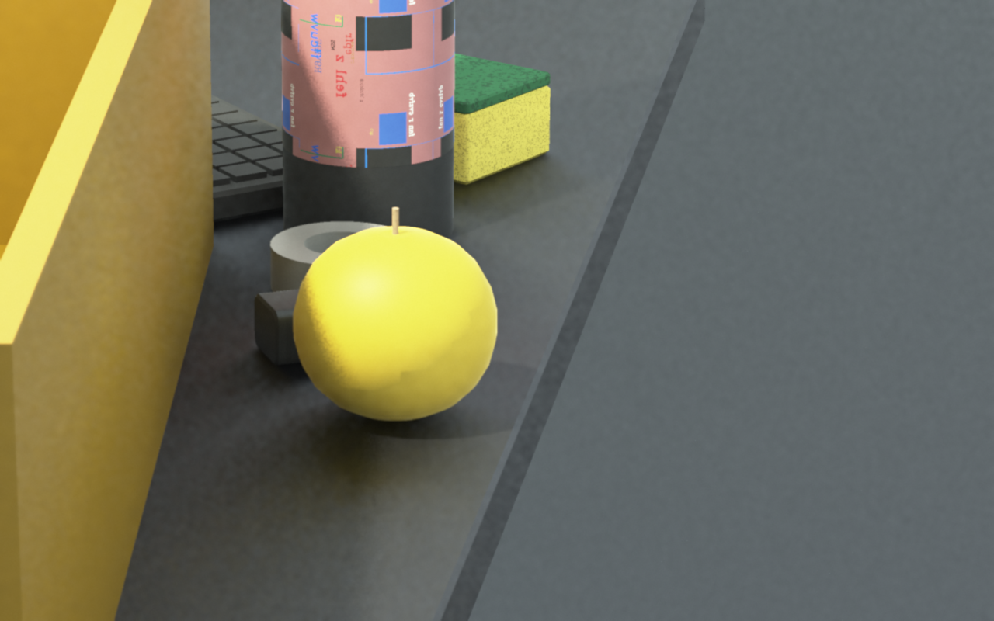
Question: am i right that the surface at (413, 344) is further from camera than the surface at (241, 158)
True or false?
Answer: False.

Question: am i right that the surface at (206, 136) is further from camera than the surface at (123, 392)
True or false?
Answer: True.

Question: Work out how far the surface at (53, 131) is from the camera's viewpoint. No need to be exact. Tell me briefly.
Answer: I'd estimate 1.5 m.

